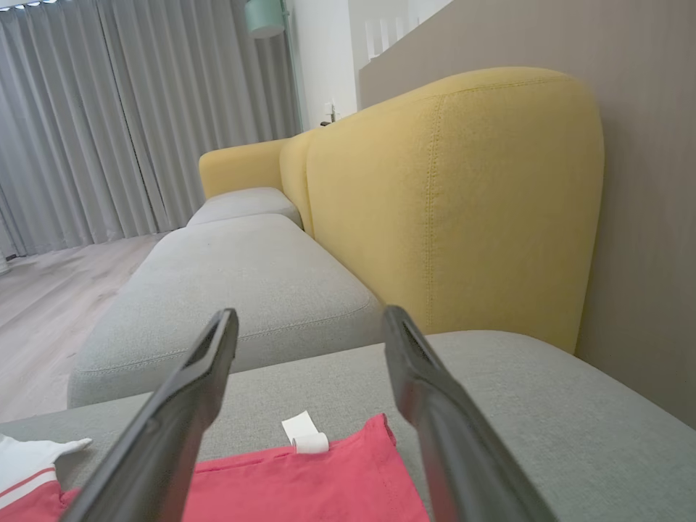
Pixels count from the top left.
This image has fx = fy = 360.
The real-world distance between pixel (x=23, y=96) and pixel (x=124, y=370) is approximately 150.2 in.
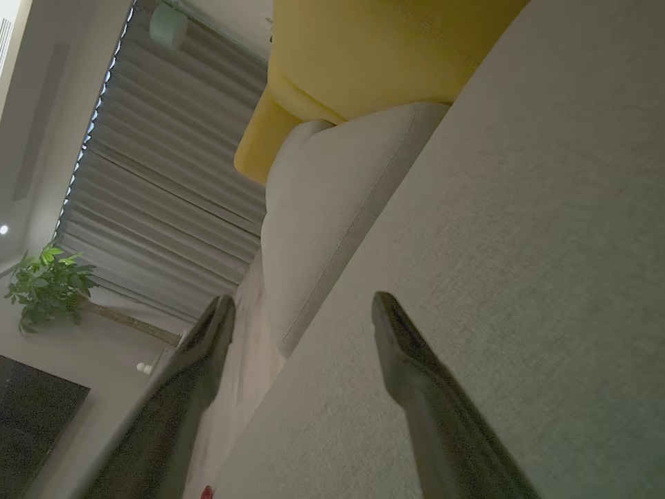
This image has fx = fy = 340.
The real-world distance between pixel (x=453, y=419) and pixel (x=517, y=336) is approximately 5.3 in.
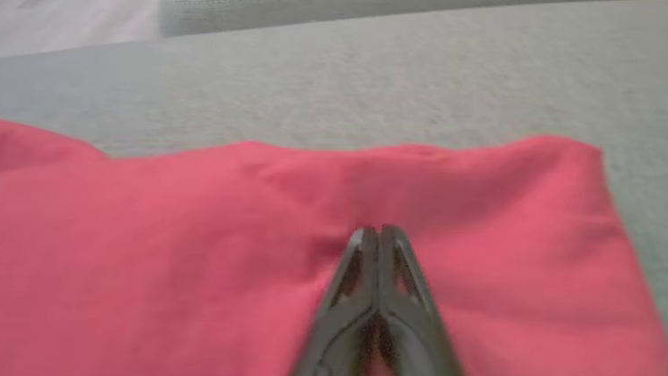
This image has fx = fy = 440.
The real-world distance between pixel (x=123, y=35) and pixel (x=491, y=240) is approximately 53.2 in.
